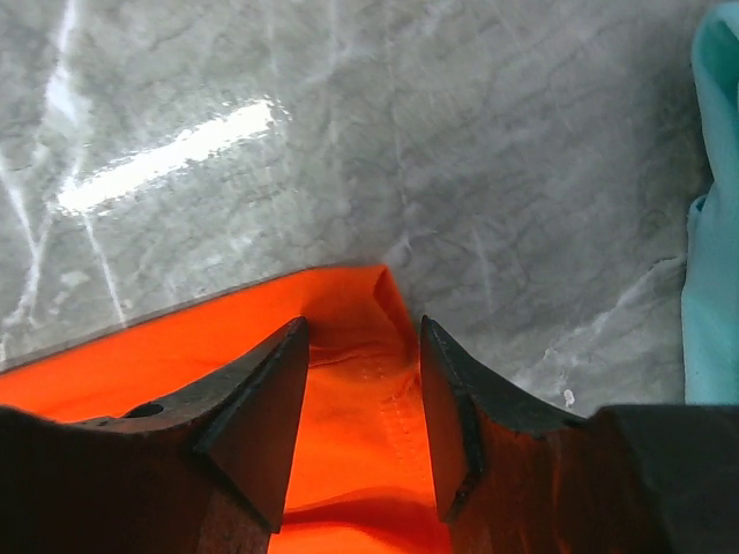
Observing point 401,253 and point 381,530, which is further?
point 381,530

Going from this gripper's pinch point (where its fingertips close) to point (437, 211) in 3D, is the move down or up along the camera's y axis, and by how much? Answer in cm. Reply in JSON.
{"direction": "up", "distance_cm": 3.7}

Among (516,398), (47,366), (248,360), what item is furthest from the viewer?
(47,366)

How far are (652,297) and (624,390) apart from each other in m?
0.037

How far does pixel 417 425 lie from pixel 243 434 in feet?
0.314

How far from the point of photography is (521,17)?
117 mm

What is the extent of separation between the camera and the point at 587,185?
0.438ft

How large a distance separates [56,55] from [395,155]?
3.80 inches

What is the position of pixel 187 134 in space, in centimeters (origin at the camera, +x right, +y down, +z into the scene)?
(-5.5, -4.0, 13.0)

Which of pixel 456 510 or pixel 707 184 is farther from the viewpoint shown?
pixel 707 184

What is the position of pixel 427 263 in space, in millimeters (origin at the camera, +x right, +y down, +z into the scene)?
(16, -3, 144)

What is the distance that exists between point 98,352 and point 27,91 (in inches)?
3.28

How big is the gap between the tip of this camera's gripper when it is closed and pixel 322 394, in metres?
0.029

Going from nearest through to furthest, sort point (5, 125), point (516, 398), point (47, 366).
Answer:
point (516, 398), point (5, 125), point (47, 366)

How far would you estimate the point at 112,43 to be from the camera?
121 mm

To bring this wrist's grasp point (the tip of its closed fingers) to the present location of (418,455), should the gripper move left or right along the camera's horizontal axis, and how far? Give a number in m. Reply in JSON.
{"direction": "right", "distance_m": 0.020}

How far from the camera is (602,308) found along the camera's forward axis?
0.149 meters

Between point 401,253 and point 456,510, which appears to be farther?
point 401,253

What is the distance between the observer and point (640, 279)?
14.5 centimetres

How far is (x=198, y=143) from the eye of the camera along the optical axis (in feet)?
0.429

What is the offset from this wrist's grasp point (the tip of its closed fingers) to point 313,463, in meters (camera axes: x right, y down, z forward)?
(-0.019, 0.053, 0.022)

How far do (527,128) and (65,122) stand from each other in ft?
0.433

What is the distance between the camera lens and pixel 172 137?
130mm

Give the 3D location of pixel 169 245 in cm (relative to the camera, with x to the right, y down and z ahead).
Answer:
(-6.6, -0.9, 14.3)

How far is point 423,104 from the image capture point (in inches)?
4.95

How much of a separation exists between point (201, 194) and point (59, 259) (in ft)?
0.178

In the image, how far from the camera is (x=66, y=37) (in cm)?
12.0
